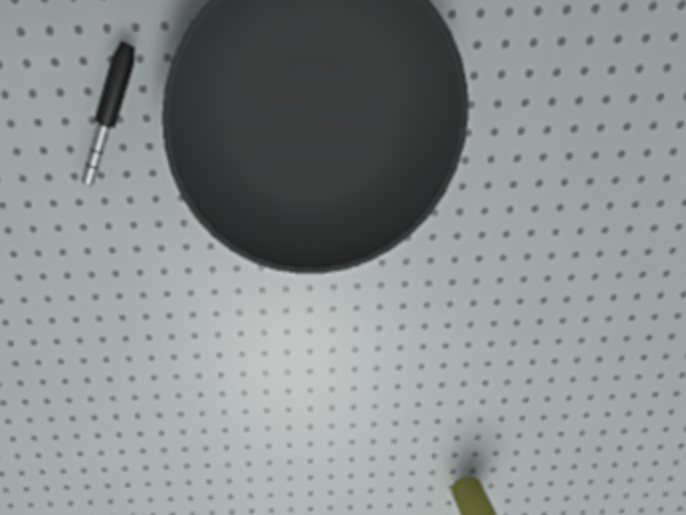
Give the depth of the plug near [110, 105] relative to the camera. 0.282 m.
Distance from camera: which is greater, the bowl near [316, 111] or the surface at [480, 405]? The surface at [480, 405].
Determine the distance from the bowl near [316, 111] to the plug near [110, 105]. 0.094 m.
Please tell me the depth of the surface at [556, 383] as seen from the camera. 0.374 m.
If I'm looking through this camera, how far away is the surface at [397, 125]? 0.308 m.
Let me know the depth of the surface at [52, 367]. 0.329 m.
